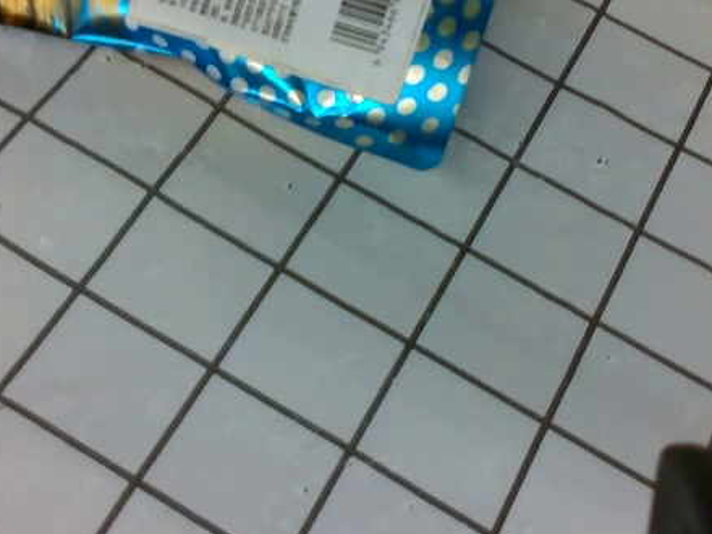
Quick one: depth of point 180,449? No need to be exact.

29 centimeters.

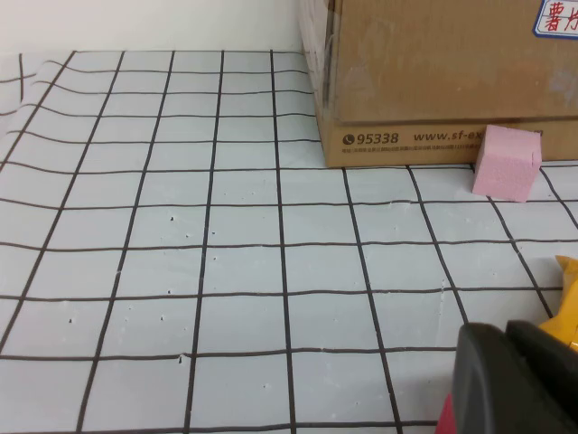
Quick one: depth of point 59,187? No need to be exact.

38 centimeters.

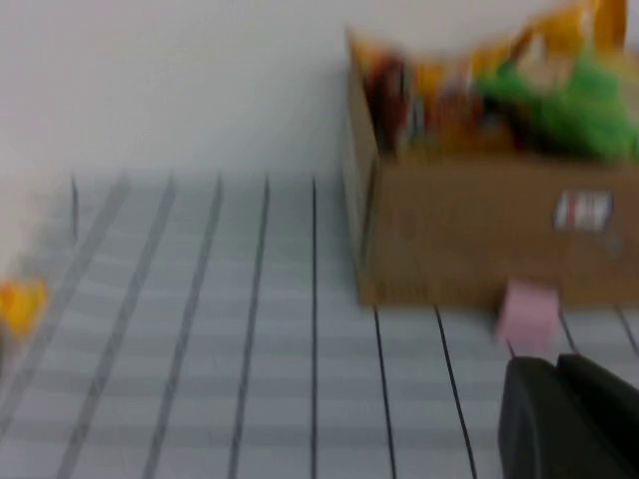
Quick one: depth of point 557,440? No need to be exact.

8 centimeters.

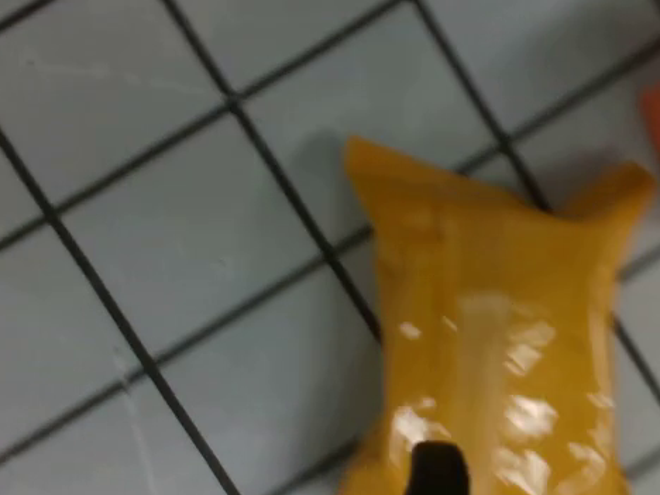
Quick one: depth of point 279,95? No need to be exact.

19 centimeters.

